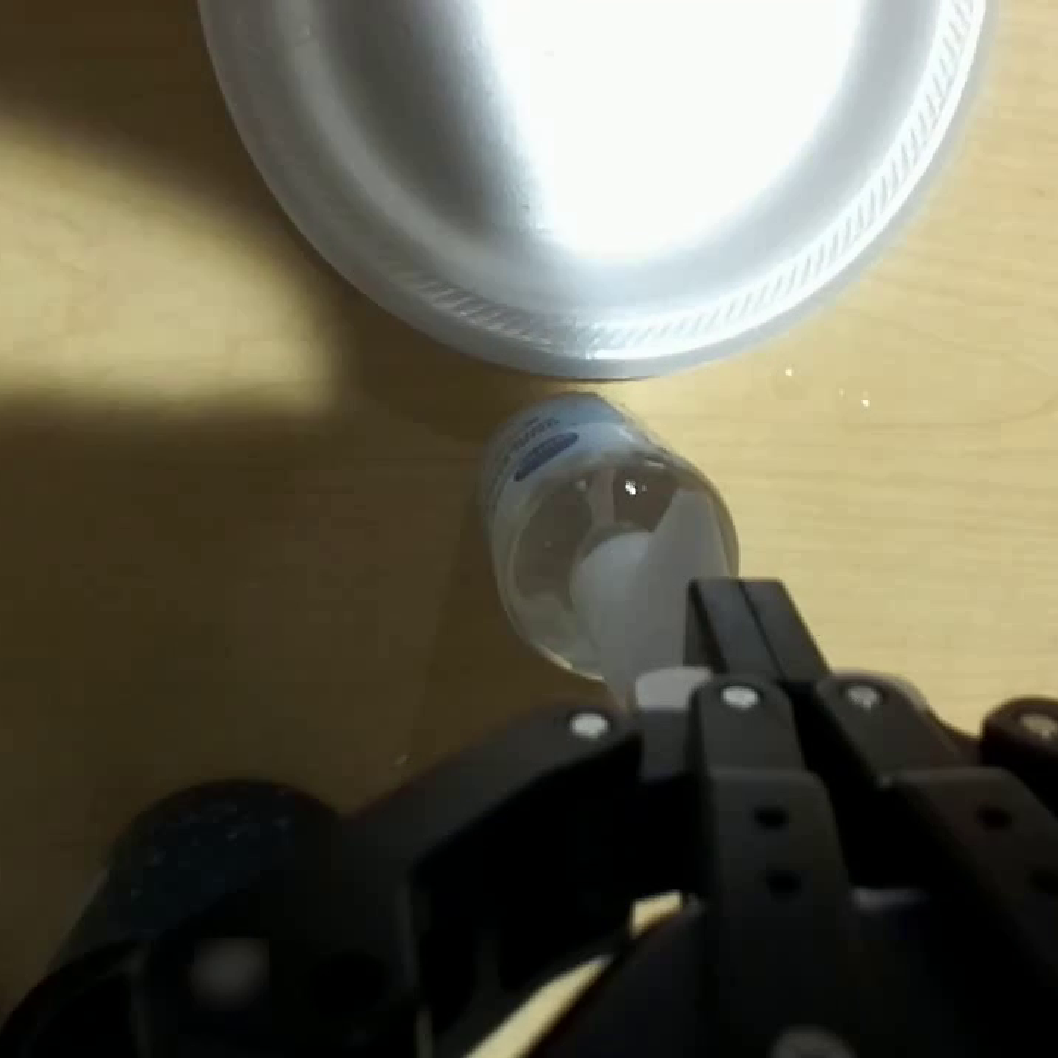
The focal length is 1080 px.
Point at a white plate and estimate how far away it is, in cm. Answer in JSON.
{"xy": [592, 178], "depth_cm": 31.9}
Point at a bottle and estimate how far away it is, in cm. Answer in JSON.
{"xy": [585, 541], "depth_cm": 23.8}
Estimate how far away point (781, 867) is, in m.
0.091
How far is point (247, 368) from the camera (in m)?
0.323
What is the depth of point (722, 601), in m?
0.159
